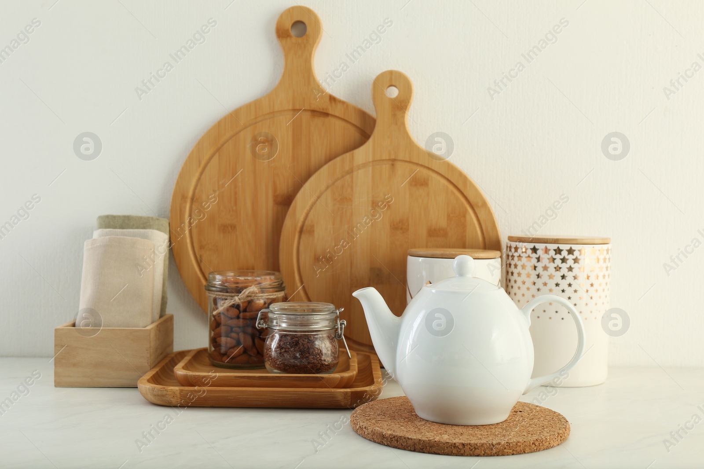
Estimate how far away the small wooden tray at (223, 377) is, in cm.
78.0
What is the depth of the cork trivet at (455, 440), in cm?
63.5
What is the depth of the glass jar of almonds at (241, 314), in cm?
87.1
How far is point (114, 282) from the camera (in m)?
0.889
